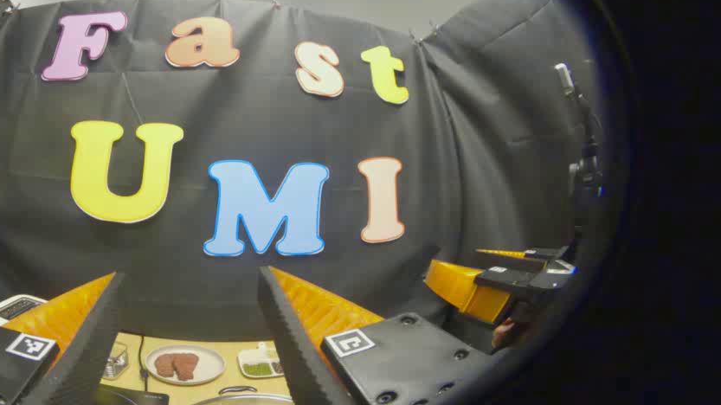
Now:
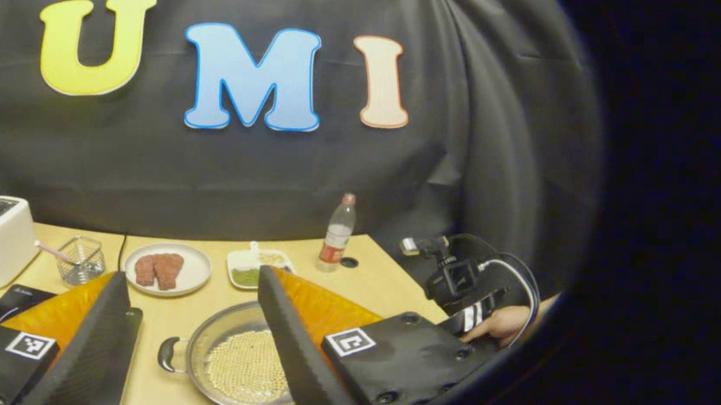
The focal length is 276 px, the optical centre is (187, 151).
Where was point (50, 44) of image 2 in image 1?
[81, 166]
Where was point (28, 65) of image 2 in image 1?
[57, 181]
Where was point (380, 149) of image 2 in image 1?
[378, 258]
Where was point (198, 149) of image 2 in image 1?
[215, 272]
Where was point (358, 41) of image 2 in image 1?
[362, 166]
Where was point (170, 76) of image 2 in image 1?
[193, 206]
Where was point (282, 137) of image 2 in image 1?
[291, 260]
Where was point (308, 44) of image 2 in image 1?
[317, 177]
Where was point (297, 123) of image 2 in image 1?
[304, 248]
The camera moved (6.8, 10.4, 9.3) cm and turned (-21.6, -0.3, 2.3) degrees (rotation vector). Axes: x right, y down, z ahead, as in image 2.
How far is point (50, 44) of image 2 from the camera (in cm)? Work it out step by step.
In image 1: (81, 166)
Lens distortion: too large to triangulate
Depth: about 68.1 cm
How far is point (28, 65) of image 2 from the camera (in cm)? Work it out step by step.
In image 1: (57, 181)
Lens distortion: too large to triangulate
Depth: about 69.1 cm
